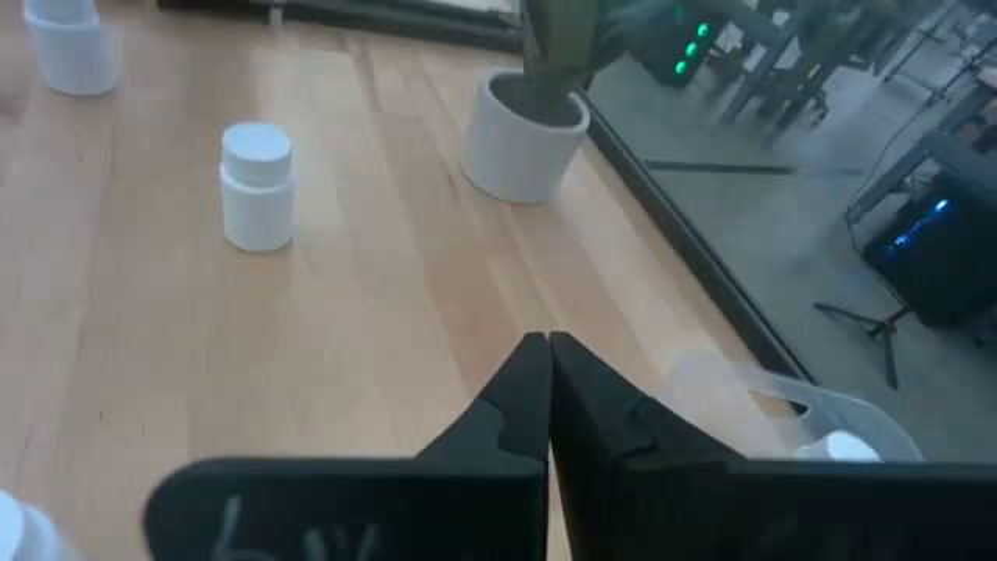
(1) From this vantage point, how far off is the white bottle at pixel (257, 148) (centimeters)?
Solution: 27.2 cm
